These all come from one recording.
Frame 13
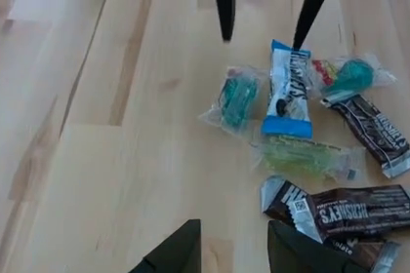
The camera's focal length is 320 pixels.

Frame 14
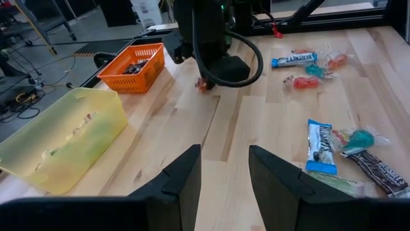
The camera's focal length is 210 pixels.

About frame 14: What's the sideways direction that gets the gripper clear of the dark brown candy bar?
left
